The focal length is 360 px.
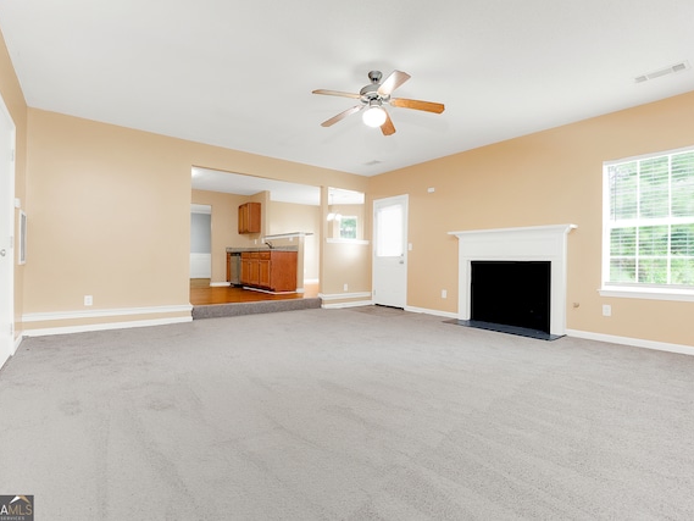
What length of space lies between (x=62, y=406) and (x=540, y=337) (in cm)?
452

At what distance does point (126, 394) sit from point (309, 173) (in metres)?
4.77

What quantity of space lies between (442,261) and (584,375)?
10.2 ft

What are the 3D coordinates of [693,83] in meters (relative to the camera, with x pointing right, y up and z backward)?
(3.27, 1.67, -3.38)

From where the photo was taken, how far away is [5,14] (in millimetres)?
2513

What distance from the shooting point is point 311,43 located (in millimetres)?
2804

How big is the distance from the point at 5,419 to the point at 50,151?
11.3ft

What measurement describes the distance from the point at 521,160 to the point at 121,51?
4.67 m

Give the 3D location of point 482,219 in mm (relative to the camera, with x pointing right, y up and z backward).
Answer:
(2021, 620, -5344)

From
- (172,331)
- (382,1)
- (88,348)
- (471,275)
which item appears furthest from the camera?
(471,275)

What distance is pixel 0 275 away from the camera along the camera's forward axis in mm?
2866

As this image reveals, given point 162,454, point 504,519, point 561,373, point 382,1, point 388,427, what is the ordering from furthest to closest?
point 561,373 > point 382,1 > point 388,427 > point 162,454 > point 504,519

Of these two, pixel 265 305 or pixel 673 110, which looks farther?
pixel 265 305

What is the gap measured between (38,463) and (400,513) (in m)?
1.59

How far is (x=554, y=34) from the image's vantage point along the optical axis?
8.71 ft

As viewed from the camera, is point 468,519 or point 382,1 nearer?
point 468,519

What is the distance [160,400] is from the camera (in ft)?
7.56

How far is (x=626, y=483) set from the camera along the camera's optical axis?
59.2 inches

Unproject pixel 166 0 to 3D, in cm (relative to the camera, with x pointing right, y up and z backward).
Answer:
(-119, 172, -236)

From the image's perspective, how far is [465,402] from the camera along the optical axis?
7.72 ft

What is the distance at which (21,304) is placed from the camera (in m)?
3.89

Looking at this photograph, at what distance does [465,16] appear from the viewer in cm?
247

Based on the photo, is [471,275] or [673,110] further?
[471,275]
